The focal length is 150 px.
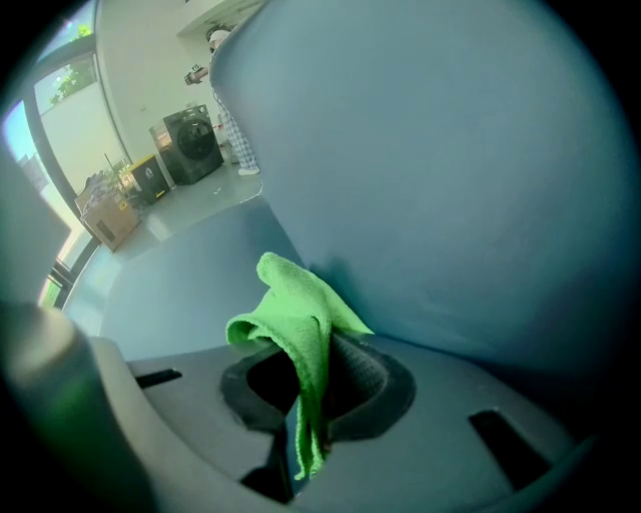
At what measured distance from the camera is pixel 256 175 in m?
1.330

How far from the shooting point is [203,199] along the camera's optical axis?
43.65 inches

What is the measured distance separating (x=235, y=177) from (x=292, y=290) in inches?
67.32

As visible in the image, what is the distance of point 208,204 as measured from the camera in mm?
1049

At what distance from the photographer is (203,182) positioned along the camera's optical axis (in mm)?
1358

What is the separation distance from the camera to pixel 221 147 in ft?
5.284

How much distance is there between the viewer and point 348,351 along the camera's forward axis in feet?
0.279

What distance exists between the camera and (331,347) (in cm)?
9.5

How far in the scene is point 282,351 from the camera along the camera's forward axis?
0.254ft

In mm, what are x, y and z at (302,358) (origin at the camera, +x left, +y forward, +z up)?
(10, 78, -62)

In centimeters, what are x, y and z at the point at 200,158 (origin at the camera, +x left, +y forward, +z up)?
(141.7, 132.9, 112.3)

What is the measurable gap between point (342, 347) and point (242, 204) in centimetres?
24.8

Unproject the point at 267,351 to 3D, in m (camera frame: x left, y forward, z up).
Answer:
(0.030, 0.076, -0.056)

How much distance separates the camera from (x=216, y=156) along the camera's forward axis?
152.0 cm
